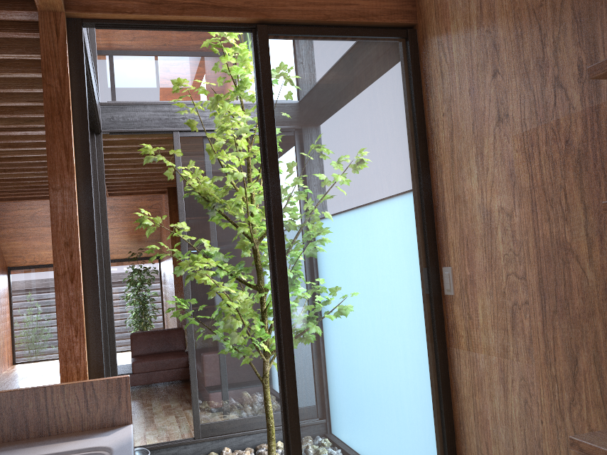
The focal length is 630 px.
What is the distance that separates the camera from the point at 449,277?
281cm

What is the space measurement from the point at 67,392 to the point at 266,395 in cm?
212

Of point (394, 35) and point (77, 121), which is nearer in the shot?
point (77, 121)

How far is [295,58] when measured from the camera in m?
2.82

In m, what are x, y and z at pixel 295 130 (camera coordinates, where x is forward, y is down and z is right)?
(2.80, -0.43, -0.04)

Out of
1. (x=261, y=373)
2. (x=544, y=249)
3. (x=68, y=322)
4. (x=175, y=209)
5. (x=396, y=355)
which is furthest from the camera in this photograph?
(x=175, y=209)

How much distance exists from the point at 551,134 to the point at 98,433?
65.8 inches

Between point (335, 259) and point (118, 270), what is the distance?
27.8 feet

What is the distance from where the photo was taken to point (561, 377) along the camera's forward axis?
212 centimetres

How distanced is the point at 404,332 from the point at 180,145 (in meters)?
2.57

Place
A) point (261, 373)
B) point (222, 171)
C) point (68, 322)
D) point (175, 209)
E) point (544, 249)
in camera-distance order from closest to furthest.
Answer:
1. point (544, 249)
2. point (68, 322)
3. point (222, 171)
4. point (261, 373)
5. point (175, 209)

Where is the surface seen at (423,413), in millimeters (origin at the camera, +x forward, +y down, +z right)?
(2853, 845, 544)

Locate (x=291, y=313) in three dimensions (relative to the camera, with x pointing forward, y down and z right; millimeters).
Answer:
(2728, 372, -50)

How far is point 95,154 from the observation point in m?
4.49

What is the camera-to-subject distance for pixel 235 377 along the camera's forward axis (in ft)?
15.4

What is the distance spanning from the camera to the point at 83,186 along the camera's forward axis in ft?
8.40

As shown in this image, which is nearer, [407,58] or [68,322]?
[68,322]

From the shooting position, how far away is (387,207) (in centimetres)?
289

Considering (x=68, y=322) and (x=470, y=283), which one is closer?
(x=68, y=322)

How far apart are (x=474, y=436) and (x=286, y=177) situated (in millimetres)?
1387

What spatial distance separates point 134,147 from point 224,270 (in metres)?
2.08

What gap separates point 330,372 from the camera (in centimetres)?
275

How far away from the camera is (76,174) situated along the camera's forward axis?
2.56 meters
